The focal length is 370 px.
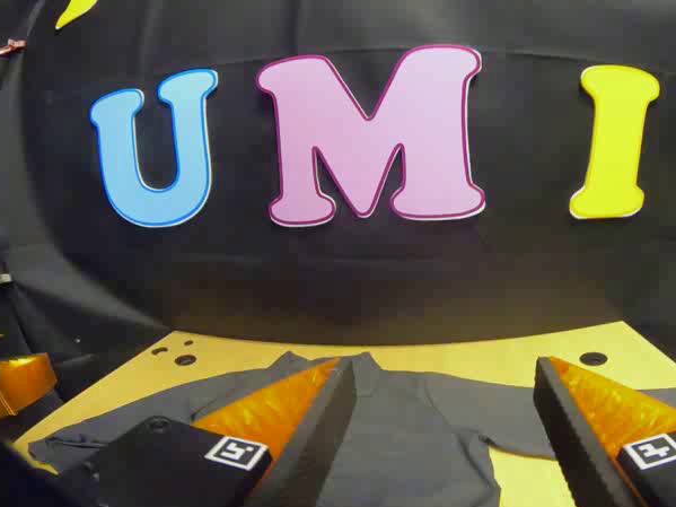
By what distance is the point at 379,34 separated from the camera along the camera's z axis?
0.455 metres

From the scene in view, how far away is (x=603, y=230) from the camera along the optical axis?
504 millimetres

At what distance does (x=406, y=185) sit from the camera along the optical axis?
20.93 inches

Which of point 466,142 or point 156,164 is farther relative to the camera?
point 156,164

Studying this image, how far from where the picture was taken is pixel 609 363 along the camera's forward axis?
0.459 meters

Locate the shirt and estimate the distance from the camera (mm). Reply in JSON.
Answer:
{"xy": [397, 470], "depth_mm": 362}

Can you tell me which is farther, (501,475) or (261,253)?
(261,253)

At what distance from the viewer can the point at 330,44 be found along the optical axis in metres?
0.475

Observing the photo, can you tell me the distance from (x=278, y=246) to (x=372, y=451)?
1.322 feet

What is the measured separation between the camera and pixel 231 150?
22.52 inches

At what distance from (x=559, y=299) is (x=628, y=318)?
19.6 cm

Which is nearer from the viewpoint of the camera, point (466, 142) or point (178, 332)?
point (466, 142)

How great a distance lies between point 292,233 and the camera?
617 millimetres

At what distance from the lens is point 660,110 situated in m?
0.398

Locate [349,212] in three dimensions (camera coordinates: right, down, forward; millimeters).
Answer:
(17, -73, 576)

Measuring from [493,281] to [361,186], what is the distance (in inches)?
11.64

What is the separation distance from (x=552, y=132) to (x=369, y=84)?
30.2 centimetres

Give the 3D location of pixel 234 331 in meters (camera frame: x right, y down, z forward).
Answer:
(-0.254, 0.209, 0.820)
